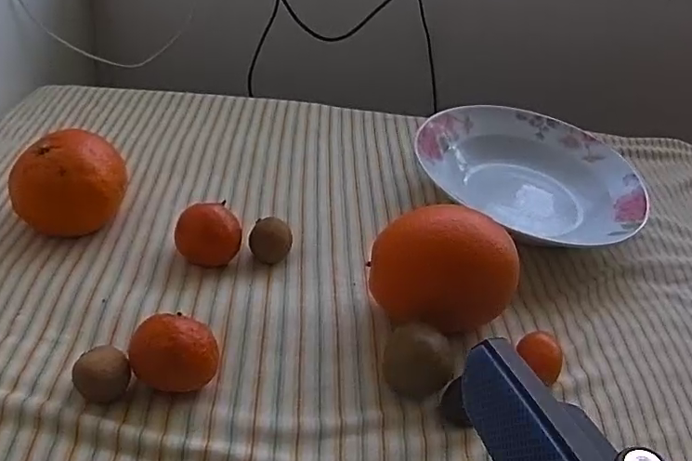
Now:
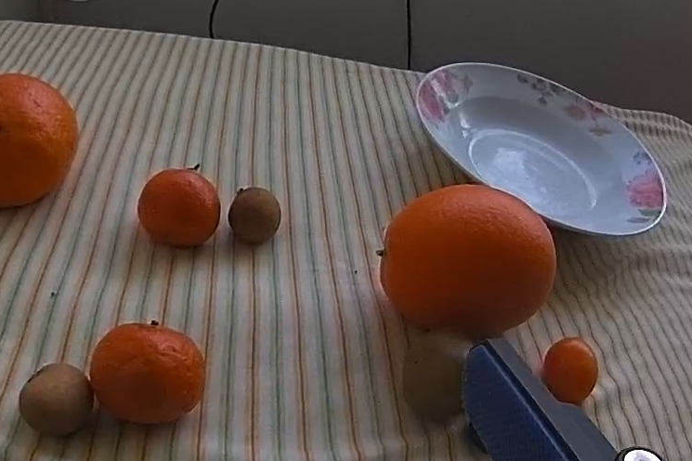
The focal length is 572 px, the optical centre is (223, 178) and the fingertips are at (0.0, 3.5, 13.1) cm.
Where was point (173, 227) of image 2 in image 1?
[200, 248]
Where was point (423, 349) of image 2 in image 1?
[397, 337]
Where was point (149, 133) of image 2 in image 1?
[188, 177]
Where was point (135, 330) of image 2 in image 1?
[163, 317]
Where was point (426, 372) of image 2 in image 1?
[398, 355]
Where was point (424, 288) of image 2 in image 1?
[400, 289]
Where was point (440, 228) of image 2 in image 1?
[416, 240]
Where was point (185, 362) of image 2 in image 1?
[200, 340]
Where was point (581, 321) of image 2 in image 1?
[557, 321]
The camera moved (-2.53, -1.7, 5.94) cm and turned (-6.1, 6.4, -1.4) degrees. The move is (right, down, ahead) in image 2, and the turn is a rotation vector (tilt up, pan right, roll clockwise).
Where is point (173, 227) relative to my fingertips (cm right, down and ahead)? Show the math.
In image 1: (200, 248)
Lens distortion: small
Corrected for the turn = (200, 248) rotated by (6.1, -6.4, 1.4) degrees = (135, 186)
Parallax in y = 186 - 227 = -41 px
Pixels from centre = 186 - 178 = 8 px
Depth = (focal length * move down - pixels from centre * move ahead) / parallax = (572 * (-1.7) - 8 * 5.94) / (-41) = (-972.4 - 47.52) / (-41) = -1019.92 / (-41) = 24.9 cm
Right of the camera = (x - centre x) * depth / focal length = (173 - 223) * 24.9 / 572 = -2.2 cm
Down from the camera = (y - centre y) * depth / focal length = (227 - 178) * 24.9 / 572 = 2.1 cm
From the fingertips = (right, down, depth) - fingertips = (-2.2, 2.1, 24.9) - (0.0, 3.5, 13.1) = (-2.2, -1.4, 11.8) cm
Is that point where the fingertips would close? no
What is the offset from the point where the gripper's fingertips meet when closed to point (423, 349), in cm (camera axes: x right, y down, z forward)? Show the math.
In image 1: (397, 337)
Lens distortion: significant, but it mostly cancels in the depth
Corrected for the turn = (397, 337) rotated by (6.1, -6.4, 1.4) degrees = (323, 273)
Parallax in x = 323 - 423 = -100 px
Pixels from centre = 323 - 223 = 100 px
Depth = (focal length * move right - pixels from centre * move ahead) / parallax = (572 * (-2.53) - 100 * 5.94) / (-100) = (-1447.16 - 594) / (-100) = -2041.16 / (-100) = 20.4 cm
Right of the camera: about 7.7 cm
Down from the camera: about 6.6 cm
From the fingertips = (right, down, depth) - fingertips = (7.7, 6.6, 20.4) - (0.0, 3.5, 13.1) = (7.7, 3.1, 7.3) cm
Is that point where the fingertips would close? no
